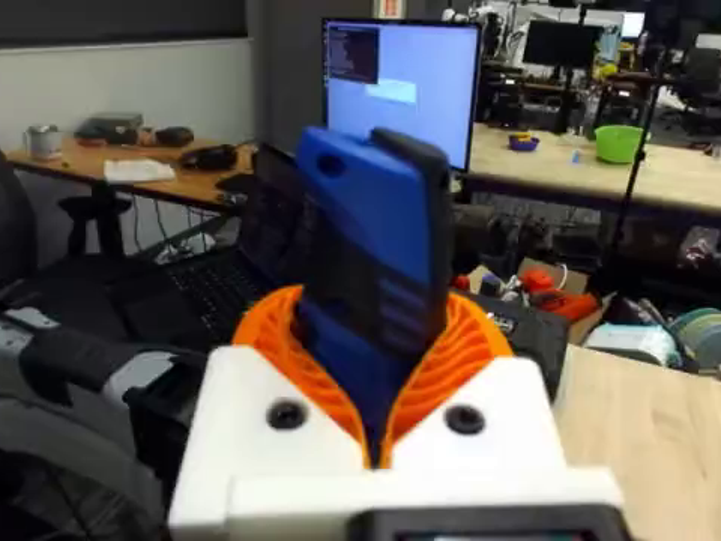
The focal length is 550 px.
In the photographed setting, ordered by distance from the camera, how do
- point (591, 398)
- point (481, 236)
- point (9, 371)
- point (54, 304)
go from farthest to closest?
point (481, 236), point (54, 304), point (591, 398), point (9, 371)

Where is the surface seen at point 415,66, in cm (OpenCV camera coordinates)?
(14.4, -53.9, 144.4)

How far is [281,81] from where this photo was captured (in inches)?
126.21

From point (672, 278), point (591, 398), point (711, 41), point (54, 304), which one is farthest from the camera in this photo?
point (711, 41)

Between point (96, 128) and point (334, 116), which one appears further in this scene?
point (96, 128)

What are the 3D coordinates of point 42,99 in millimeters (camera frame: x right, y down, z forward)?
(-1157, -622, 1980)

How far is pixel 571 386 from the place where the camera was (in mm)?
752

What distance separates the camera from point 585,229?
2.917 m

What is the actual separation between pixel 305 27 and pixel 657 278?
85.48 inches

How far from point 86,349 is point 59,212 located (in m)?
1.950

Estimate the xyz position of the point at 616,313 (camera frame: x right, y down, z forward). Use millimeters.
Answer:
(491, 82, 1060)

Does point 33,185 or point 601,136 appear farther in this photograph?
point 601,136

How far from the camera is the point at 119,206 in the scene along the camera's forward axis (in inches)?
73.26

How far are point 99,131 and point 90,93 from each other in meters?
0.221

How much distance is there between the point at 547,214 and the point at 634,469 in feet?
9.675

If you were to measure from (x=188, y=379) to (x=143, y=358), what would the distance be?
41 mm

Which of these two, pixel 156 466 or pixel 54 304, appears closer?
pixel 156 466

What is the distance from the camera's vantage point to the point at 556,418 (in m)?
0.692

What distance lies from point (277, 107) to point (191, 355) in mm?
3073

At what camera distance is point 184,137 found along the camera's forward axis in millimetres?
2002

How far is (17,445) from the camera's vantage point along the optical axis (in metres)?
0.461

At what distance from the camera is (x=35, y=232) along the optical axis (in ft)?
5.812

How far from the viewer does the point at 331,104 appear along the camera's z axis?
1.710 m
